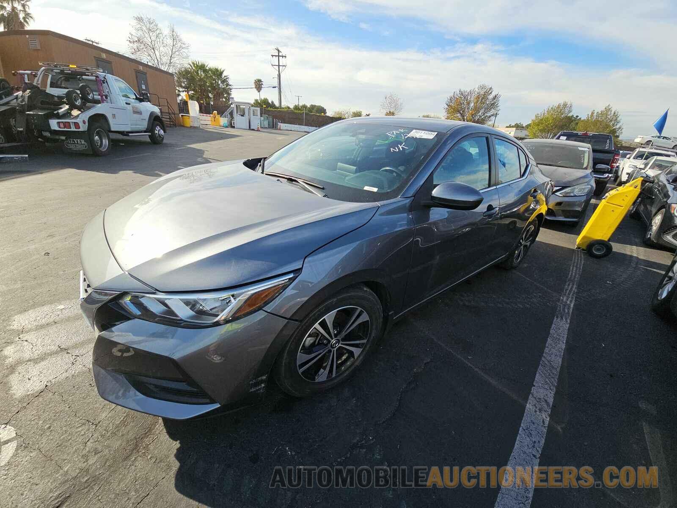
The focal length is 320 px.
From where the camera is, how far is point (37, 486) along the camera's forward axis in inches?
57.9

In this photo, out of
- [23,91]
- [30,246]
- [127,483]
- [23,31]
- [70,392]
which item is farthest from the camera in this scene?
[23,31]

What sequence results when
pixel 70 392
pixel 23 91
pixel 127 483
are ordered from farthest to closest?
pixel 23 91, pixel 70 392, pixel 127 483

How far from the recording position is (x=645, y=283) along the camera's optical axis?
4.14 m

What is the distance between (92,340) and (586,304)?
463cm

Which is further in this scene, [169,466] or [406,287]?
[406,287]

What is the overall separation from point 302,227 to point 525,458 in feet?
5.87

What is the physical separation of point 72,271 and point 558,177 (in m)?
7.48

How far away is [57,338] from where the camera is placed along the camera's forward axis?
2346 millimetres

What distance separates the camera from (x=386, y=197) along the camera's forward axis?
6.98 ft

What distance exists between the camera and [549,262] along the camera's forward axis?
15.1 ft

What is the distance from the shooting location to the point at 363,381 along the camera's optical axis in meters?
2.22

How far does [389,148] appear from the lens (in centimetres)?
256

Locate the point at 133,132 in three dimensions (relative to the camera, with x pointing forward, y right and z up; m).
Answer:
(10.82, -6.84, 4.07)

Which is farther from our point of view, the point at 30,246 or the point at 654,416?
the point at 30,246

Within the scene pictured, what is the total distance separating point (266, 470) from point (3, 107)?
11.7 meters

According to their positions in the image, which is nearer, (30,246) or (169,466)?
(169,466)

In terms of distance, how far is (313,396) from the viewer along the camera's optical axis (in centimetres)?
205

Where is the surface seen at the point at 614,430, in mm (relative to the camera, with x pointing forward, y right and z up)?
(2031, 1733, -1109)

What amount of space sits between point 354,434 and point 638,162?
1672 centimetres

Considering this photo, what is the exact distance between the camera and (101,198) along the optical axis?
5566mm

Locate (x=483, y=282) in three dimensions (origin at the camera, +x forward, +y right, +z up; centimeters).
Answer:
(379, 170, -33)

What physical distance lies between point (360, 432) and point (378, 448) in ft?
0.43
